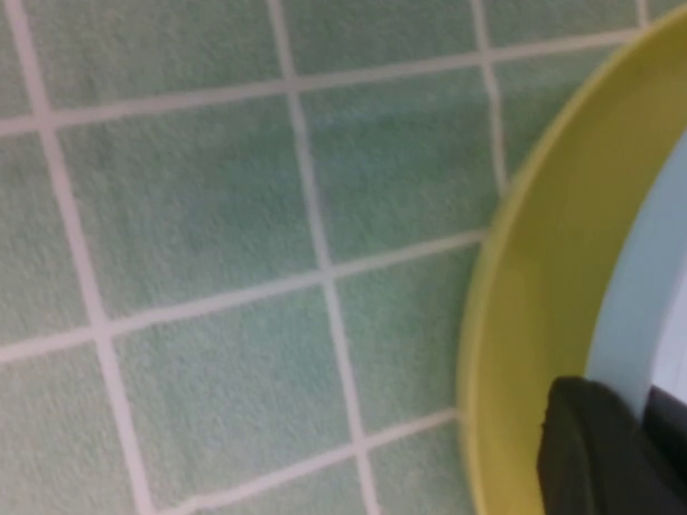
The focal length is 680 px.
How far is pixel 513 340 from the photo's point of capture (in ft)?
0.614

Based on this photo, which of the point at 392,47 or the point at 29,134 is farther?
the point at 392,47

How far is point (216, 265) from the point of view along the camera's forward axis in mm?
160

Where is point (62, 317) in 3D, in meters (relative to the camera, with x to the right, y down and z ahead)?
(-0.060, 0.013, 0.148)

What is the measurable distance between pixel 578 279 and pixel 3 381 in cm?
14.7

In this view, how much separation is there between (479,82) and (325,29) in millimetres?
44

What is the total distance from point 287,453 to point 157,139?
0.270ft

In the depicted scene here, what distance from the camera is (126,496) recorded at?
155 mm

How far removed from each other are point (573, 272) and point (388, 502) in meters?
0.081

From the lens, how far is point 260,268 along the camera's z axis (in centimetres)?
16.4

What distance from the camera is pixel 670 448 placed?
0.094 metres

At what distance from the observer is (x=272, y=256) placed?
6.49 inches

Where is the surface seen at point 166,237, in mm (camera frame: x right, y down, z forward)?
(-40, -4, 155)

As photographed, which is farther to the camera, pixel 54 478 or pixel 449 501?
pixel 449 501

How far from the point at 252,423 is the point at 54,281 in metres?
0.056

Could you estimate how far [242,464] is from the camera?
0.541 feet

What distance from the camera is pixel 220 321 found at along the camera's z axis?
0.161 metres

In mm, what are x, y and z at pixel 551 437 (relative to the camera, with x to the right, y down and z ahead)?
(34, 30, 112)

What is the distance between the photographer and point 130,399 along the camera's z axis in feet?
0.504
